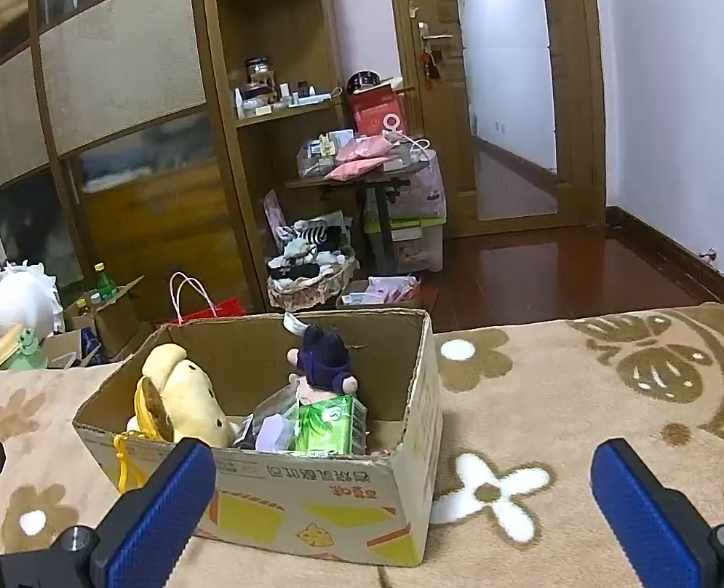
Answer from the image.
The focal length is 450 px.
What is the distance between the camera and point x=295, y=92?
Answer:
approx. 57.0 in
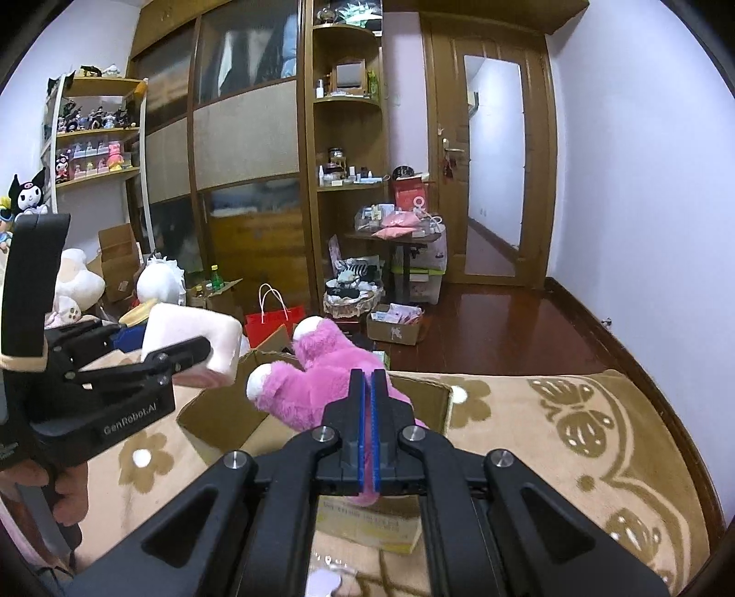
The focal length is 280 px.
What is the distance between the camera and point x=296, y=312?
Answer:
approx. 39.9 in
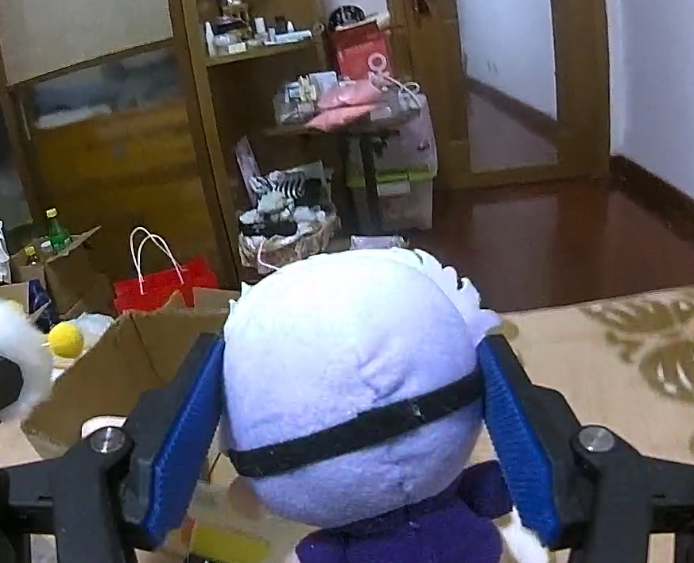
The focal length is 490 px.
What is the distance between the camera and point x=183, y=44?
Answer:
approx. 46.1 in
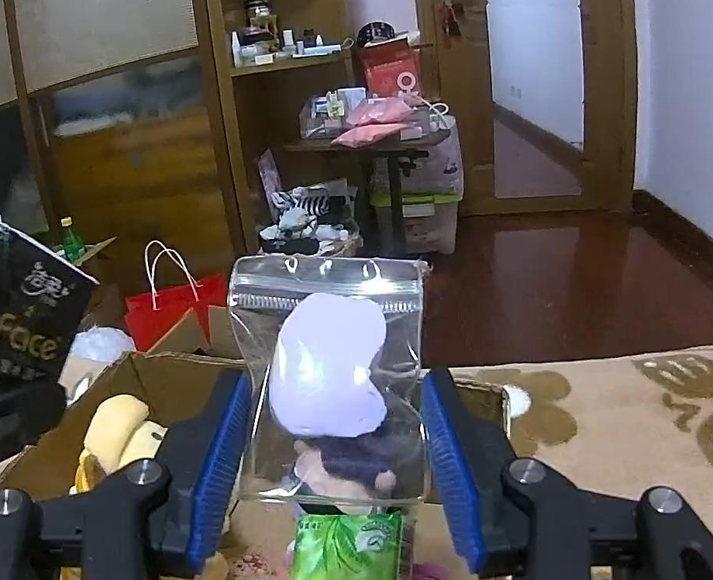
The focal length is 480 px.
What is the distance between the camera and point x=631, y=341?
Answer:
approx. 45.7 in
